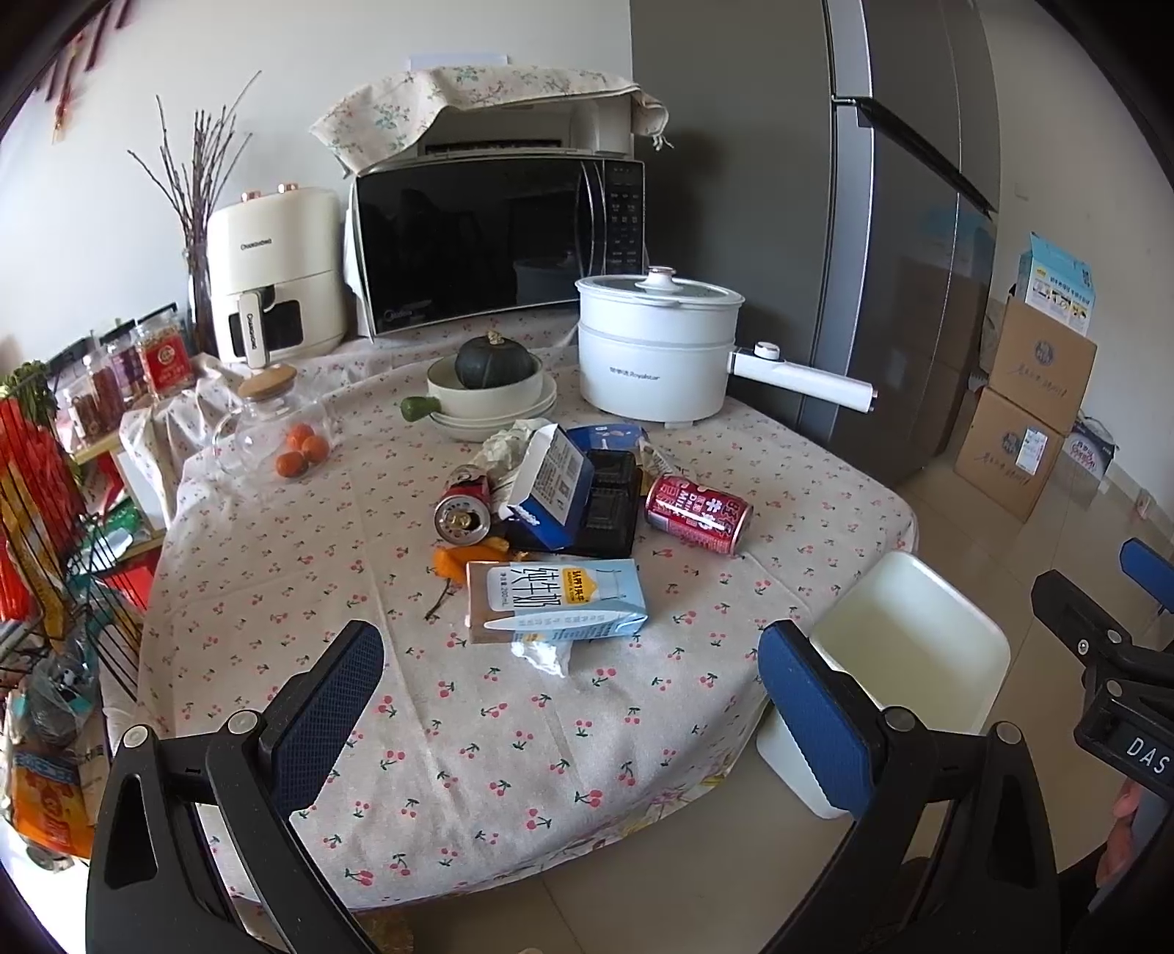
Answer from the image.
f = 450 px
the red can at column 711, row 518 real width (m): 0.05
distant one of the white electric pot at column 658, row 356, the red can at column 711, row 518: white electric pot
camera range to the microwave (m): 0.56
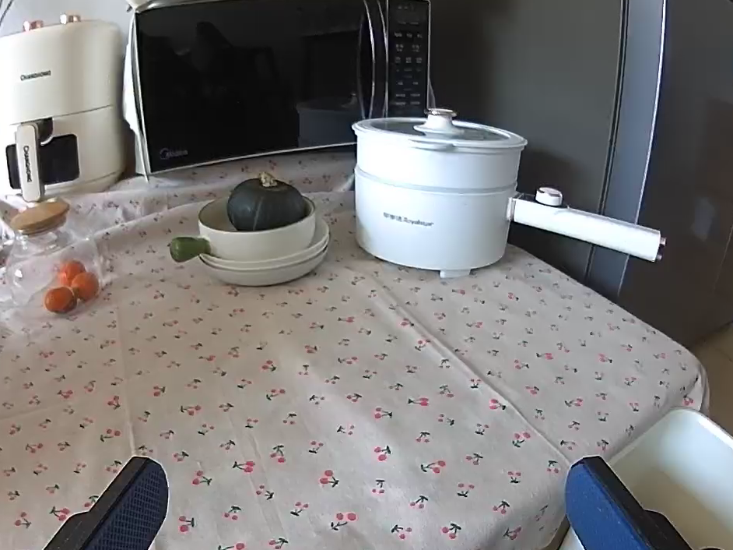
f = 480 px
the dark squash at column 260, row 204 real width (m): 0.10
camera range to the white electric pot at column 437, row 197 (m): 0.55
